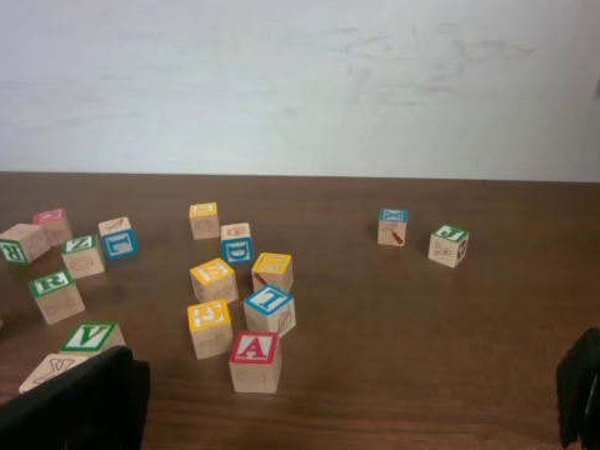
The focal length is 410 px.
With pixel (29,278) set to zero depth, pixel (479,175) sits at 16.8 centimetres.
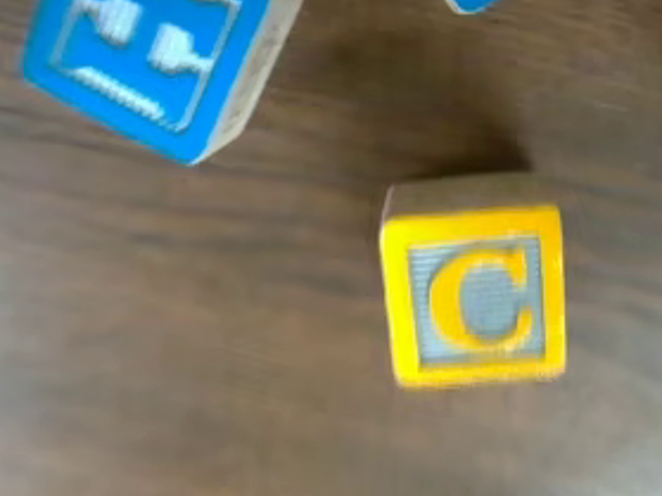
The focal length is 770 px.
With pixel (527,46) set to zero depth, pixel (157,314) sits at 2.5 centimetres.
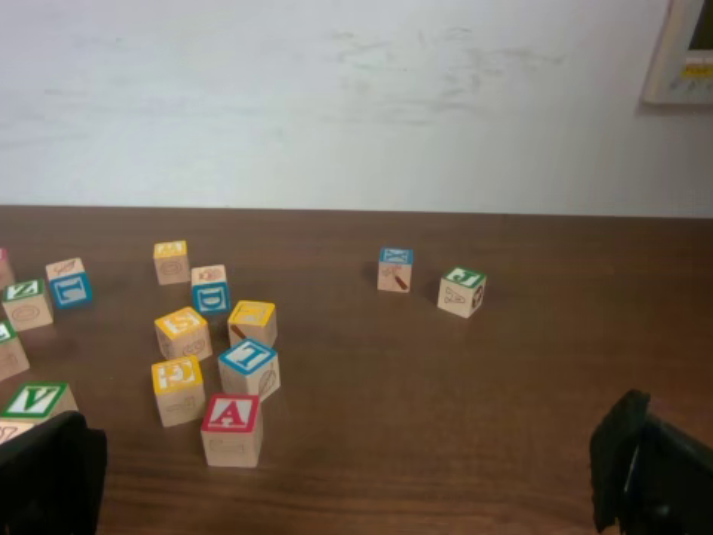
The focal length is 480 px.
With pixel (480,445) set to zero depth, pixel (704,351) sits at 9.3 centimetres.
